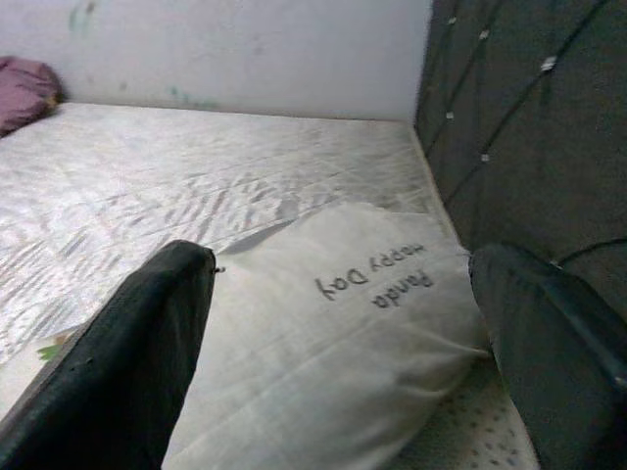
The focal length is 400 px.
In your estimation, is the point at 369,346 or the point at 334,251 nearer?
the point at 369,346

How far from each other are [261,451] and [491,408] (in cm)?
30.5

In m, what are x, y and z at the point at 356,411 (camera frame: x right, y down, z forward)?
(0.036, 0.149, 0.333)

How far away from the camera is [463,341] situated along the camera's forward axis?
42.9 cm

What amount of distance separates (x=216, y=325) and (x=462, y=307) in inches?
10.43

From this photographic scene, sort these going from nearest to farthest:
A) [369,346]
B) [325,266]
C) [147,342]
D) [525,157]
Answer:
[147,342] → [369,346] → [325,266] → [525,157]

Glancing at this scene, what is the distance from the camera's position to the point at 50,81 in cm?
133.5

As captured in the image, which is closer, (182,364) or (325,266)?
(182,364)

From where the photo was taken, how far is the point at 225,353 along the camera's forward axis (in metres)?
0.339

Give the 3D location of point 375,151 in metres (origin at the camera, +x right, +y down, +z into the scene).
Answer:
(0.171, -0.218, 1.089)

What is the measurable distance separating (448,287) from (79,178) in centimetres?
86.4

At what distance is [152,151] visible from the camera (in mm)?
1065

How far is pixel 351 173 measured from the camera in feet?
3.210

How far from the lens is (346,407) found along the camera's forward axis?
33.0 cm

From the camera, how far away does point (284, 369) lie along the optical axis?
13.19 inches

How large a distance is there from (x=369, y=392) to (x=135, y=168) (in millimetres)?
850

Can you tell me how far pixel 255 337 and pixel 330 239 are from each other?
0.554ft

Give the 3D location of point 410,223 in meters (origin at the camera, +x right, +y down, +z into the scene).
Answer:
(0.128, -0.010, 0.521)

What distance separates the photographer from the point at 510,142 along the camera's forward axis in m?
0.545

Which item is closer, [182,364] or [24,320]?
[182,364]

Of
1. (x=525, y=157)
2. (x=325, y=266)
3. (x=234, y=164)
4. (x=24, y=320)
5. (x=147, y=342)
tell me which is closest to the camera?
(x=147, y=342)

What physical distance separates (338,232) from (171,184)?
55.9cm

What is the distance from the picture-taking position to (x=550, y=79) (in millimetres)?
459
